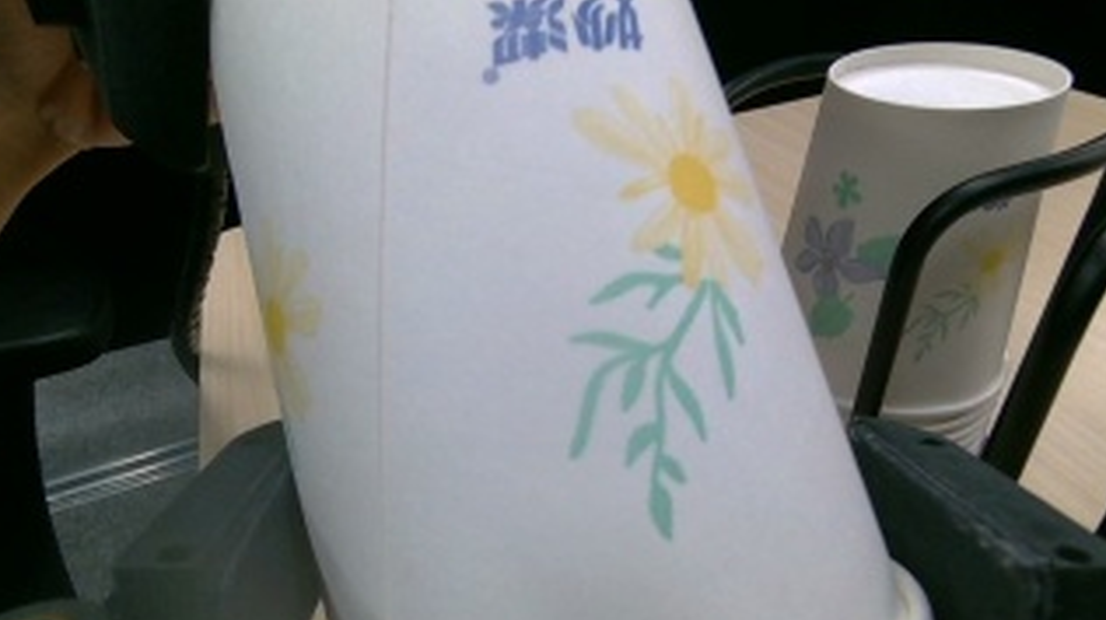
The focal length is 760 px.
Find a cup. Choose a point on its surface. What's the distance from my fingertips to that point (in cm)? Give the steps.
Where the fingertips would meet: pixel (576, 474), depth ~ 11.2 cm
Cup: pixel (544, 380), depth ~ 5.5 cm
Ahead = object depth - fingertip depth = 5.5 - 11.2 = -5.7 cm
Right of the fingertips ~ -0.7 cm
Down from the fingertips ~ -1.1 cm
Distance = sqrt(ahead**2 + right**2 + down**2) = sqrt((-5.7)**2 + (-0.7)**2 + (-1.1)**2) = 5.8 cm
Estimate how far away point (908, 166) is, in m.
0.173
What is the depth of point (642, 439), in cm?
5.5
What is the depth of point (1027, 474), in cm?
25.8
